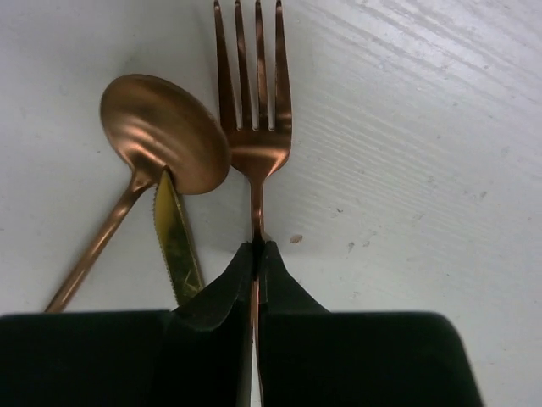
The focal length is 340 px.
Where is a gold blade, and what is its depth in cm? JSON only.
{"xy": [174, 232], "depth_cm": 14.0}
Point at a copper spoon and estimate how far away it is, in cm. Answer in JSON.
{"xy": [158, 127], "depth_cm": 11.5}
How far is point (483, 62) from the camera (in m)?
0.114
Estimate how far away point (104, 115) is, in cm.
11.5
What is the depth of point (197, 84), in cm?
12.0
